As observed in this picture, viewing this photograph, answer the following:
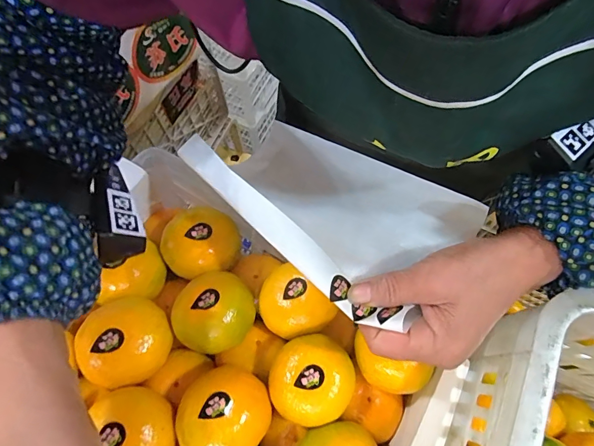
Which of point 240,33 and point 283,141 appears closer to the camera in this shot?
point 240,33

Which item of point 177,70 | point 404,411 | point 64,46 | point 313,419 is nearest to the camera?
point 64,46

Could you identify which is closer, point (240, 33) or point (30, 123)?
point (30, 123)

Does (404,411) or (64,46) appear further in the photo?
(404,411)

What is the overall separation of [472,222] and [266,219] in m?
0.157

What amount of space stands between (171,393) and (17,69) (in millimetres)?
251

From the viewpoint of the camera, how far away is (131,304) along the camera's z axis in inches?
13.10

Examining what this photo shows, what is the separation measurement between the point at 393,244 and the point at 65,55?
0.256 meters

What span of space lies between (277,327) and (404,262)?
122mm

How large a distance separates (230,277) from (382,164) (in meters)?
0.167

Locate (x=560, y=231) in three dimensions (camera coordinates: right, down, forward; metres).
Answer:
(0.166, 0.005, 0.230)

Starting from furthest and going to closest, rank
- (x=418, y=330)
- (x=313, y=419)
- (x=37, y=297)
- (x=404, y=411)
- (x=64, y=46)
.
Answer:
(x=404, y=411) > (x=313, y=419) > (x=64, y=46) > (x=418, y=330) > (x=37, y=297)

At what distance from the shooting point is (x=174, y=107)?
3.034 ft

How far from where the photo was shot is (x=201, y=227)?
36.0cm

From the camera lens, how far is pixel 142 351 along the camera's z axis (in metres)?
0.319

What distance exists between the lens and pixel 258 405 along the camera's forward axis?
30.3 cm

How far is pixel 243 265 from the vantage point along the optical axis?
1.255 ft

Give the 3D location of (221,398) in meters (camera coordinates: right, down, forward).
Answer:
(-0.054, 0.128, 0.293)

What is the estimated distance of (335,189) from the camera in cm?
35.5

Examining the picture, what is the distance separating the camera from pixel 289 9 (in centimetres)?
23.4

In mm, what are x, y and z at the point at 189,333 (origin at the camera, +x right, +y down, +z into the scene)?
(-83, 87, 319)

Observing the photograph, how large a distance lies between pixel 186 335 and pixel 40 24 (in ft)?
0.751

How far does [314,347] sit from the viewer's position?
312 millimetres
